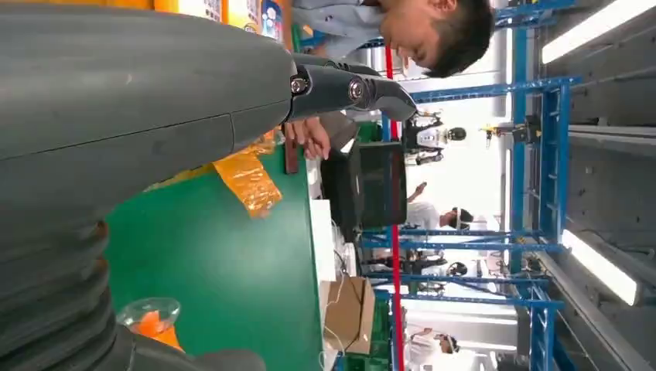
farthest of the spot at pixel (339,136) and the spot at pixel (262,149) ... The spot at pixel (339,136).
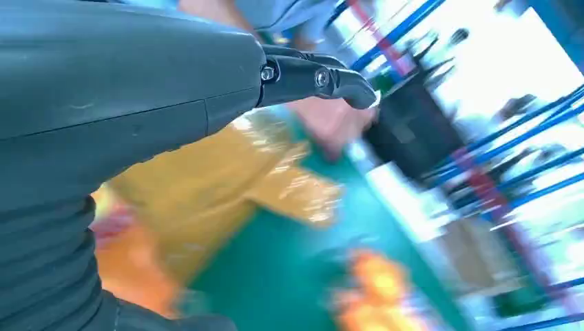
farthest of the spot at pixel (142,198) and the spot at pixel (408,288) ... The spot at pixel (408,288).
